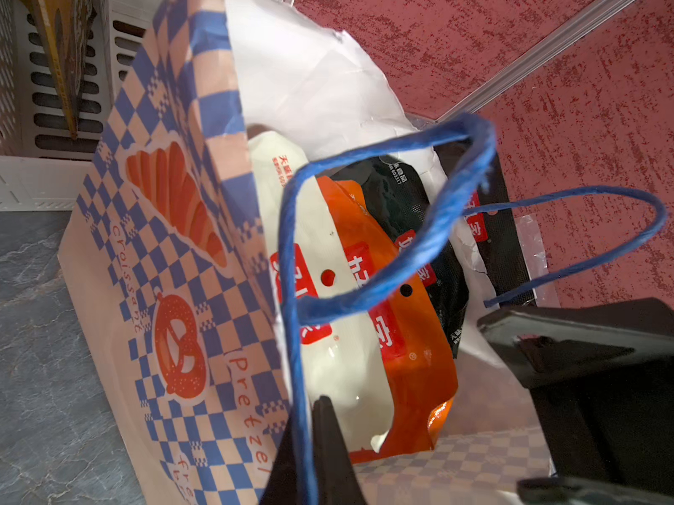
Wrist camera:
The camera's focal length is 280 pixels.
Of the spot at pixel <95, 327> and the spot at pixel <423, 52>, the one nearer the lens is the spot at pixel <95, 327>.
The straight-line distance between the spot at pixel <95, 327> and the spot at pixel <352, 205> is 22.5 centimeters.
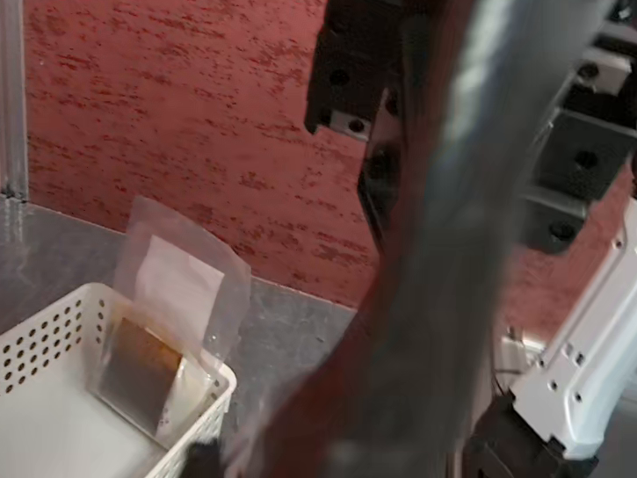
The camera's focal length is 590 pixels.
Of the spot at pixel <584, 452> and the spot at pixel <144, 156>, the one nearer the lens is the spot at pixel <584, 452>.
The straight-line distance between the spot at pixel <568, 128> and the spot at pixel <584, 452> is 37.9 centimeters.
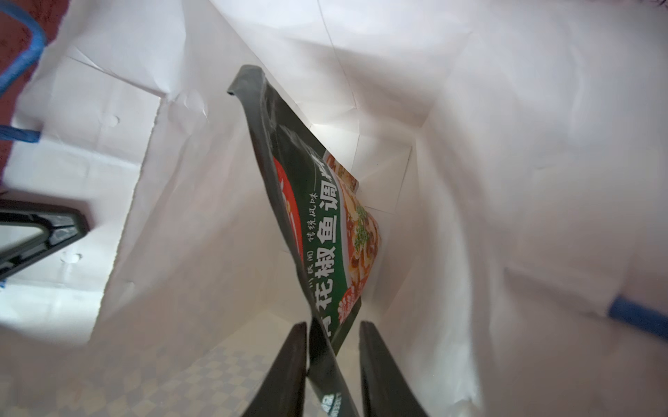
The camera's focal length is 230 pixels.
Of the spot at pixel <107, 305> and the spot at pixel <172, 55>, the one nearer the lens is the spot at pixel <172, 55>.
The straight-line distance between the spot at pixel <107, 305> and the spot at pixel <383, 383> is 18.2 centimeters.
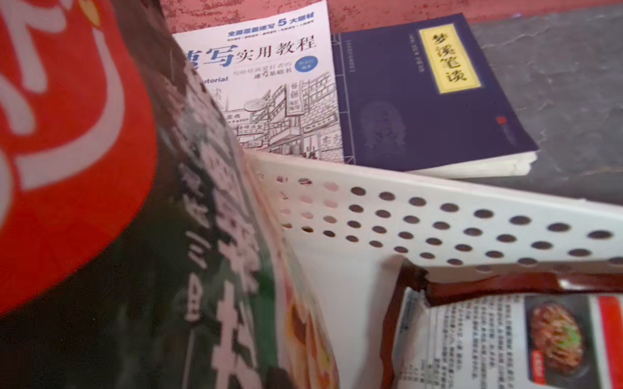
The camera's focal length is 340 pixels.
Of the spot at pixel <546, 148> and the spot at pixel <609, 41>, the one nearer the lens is the spot at pixel <546, 148>.
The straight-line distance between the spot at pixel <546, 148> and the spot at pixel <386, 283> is 16.2 centimeters.
